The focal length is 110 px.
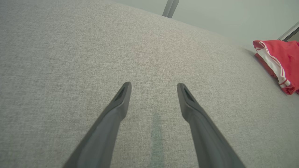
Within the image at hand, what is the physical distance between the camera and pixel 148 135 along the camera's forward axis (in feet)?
0.392

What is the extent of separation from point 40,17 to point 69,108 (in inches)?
6.41

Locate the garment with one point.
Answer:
(280,60)

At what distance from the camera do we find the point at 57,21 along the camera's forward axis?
6.72 inches

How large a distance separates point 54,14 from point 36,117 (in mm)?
171

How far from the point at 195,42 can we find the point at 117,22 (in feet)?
0.592

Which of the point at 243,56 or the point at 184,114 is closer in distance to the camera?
the point at 184,114

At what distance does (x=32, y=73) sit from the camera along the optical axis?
4.55 inches

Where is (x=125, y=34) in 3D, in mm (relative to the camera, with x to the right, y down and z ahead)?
(-43, -81, 202)

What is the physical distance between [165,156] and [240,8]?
0.889 metres

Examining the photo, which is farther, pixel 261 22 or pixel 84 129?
pixel 261 22

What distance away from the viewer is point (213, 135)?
58mm

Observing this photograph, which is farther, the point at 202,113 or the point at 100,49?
the point at 100,49

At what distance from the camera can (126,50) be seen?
177mm

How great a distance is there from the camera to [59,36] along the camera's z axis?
0.504 feet

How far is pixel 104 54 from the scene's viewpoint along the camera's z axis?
0.159 metres

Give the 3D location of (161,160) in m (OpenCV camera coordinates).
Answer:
(0.012, 0.081, 0.111)

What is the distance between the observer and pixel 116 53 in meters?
0.168
